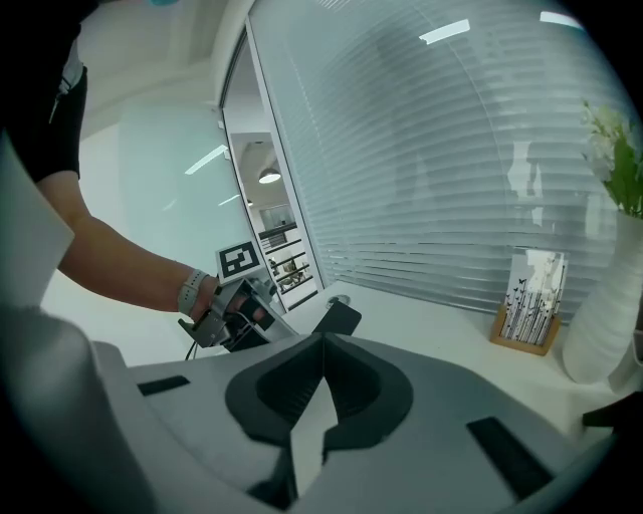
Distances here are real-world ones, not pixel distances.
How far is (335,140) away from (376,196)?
17.8 cm

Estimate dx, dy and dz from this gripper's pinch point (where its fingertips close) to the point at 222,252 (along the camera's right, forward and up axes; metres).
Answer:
(-0.143, 0.098, 0.058)

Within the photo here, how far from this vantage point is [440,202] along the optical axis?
8.69 inches

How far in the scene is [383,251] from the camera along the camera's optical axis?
1.156ft

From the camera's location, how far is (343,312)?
0.211 meters

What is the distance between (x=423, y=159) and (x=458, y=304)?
0.954ft

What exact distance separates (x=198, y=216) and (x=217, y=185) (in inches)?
11.93

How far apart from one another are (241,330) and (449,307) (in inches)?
14.81

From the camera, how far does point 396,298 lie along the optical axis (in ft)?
1.091

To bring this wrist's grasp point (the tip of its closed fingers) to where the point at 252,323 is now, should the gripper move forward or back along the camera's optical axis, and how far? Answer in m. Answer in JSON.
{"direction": "forward", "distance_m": 0.067}

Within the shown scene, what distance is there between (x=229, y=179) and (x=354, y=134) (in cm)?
125.5

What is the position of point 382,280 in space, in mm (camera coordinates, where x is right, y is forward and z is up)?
(158, 384, -66)

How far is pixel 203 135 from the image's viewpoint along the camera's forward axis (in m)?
0.900

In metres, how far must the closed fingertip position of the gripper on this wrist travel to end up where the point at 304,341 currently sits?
0.014

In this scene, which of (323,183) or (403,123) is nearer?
(403,123)

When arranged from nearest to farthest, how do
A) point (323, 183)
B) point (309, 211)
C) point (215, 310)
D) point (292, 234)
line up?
point (215, 310) → point (323, 183) → point (309, 211) → point (292, 234)

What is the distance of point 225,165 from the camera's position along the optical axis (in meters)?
1.062

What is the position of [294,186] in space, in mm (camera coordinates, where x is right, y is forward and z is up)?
(-97, 503, 246)

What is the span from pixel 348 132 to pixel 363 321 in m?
0.423

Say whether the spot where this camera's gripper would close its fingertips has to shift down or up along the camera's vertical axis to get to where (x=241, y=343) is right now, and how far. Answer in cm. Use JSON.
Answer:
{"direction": "down", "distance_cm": 7.8}

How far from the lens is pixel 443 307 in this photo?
0.250m

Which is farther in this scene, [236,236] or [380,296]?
[236,236]

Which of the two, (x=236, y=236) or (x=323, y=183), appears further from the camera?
(x=236, y=236)

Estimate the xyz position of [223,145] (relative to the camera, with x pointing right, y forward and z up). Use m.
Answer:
(-0.871, 1.018, 0.978)

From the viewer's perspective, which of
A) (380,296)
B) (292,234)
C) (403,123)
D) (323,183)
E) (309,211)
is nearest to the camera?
(403,123)

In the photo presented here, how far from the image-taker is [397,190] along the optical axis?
0.272 meters

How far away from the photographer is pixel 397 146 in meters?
0.233
